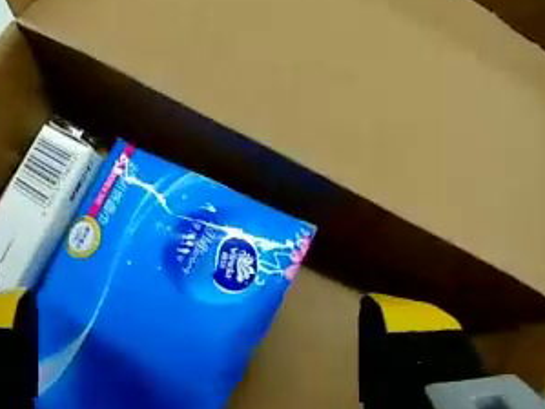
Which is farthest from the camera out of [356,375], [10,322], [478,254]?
[356,375]

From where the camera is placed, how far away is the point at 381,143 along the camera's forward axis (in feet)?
0.46

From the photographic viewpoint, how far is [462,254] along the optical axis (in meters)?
0.14

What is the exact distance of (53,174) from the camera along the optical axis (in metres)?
0.14

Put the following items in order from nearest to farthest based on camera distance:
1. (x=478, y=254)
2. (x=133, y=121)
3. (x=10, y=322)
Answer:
(x=10, y=322)
(x=478, y=254)
(x=133, y=121)

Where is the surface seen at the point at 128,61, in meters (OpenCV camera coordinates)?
(-0.054, -0.054, 0.131)

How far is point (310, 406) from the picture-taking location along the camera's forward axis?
0.656 feet

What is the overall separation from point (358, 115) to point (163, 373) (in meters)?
0.12

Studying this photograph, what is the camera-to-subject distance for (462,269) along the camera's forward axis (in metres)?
0.14

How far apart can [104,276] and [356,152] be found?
108 mm

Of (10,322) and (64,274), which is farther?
(64,274)

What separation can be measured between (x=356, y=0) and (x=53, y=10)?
14.2 cm

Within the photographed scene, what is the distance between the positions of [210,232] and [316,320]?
9.4 cm

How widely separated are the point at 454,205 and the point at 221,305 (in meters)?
0.10

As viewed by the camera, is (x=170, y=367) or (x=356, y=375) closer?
(x=170, y=367)

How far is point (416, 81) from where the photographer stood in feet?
0.50

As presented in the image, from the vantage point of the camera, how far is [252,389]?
0.653 ft

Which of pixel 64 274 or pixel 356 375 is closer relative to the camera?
pixel 64 274

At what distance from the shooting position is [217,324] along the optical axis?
0.15 metres

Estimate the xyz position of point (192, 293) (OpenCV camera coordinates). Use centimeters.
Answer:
(-3.0, 3.5, 14.7)

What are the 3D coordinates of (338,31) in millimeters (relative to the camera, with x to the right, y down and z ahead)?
(31, -72, 153)

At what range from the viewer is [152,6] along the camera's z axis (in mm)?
141

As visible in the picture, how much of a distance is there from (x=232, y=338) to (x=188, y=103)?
92 mm
